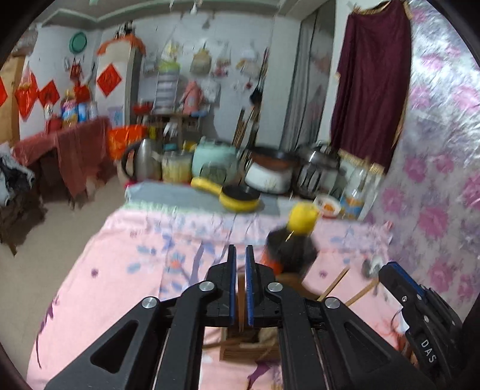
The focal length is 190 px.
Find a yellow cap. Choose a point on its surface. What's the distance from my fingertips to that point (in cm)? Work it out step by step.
Where the fingertips would meet: pixel (240, 252), depth ≈ 13.1 cm
Yellow cap: pixel (304, 214), depth ≈ 21.0 cm
Ahead = object depth - fingertip depth = 21.0 - 13.1 = 7.9 cm
Right of the fingertips ≈ 7.5 cm
Down from the fingertips ≈ -2.2 cm
Straight-line distance = √(ahead² + right² + down²) = √(7.9² + 7.5² + (-2.2)²) = 11.1 cm
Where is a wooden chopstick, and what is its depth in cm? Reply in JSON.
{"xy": [330, 287], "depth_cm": 22.3}
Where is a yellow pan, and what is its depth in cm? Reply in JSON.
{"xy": [235, 198], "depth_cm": 67.9}
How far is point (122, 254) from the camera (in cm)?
40.9
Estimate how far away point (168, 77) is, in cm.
150.6
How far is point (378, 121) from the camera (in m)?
0.565
